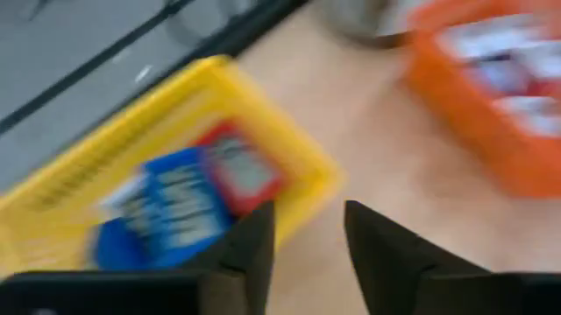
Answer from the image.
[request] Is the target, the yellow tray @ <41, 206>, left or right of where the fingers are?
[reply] Left
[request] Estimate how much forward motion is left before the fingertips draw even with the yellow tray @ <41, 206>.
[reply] About 3.4 centimeters
